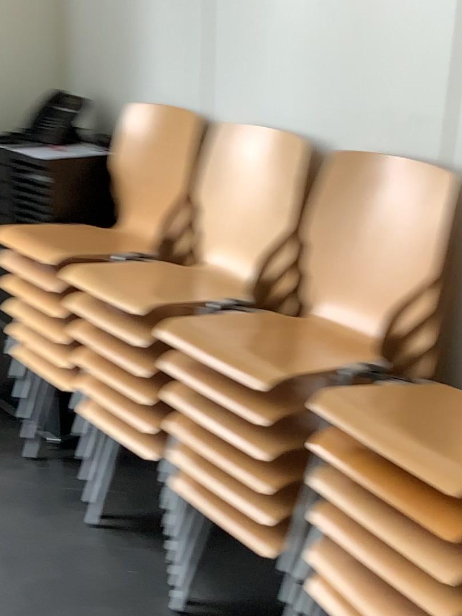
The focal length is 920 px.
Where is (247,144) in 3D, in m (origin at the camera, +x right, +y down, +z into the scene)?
(0.05, -0.45, 2.58)

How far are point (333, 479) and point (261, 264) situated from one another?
2.81 feet

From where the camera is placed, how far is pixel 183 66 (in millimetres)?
2951

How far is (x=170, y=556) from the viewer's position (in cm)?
243

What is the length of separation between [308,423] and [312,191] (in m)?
0.77

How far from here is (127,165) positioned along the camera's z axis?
3009 mm

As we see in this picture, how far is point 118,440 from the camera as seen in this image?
2516mm

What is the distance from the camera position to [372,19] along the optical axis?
2270mm

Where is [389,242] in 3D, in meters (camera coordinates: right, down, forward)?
(0.36, -0.15, 2.11)

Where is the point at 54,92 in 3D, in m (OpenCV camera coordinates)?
(-0.69, -0.84, 3.65)

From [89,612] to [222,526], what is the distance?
58 cm

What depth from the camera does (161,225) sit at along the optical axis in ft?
9.32

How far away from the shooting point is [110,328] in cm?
244

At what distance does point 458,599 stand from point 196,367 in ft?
2.60

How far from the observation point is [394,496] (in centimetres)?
162

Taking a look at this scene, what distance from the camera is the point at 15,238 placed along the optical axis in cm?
281
